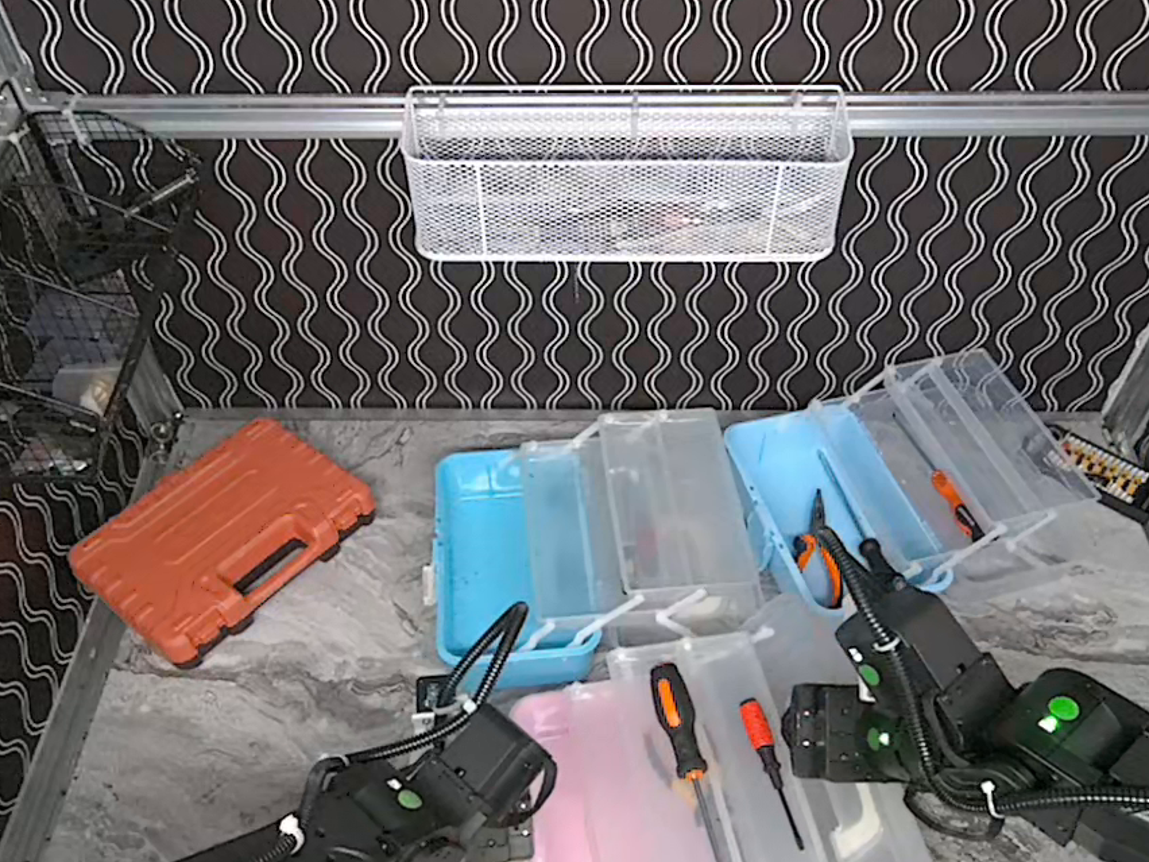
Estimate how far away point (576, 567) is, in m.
1.013
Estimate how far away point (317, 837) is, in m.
0.568
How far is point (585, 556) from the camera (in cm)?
101.0
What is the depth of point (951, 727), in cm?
57.7
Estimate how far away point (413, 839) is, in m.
0.600
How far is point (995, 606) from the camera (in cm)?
105.6
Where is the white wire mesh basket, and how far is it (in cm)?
(585, 176), 61.2 cm
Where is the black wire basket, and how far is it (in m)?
(31, 312), 0.922 m
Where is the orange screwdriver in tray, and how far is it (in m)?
(940, 482), 1.032 m
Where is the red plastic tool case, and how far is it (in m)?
(190, 561), 1.028 m
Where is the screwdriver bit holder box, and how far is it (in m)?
(1122, 480), 1.136 m
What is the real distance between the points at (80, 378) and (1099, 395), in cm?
113.2
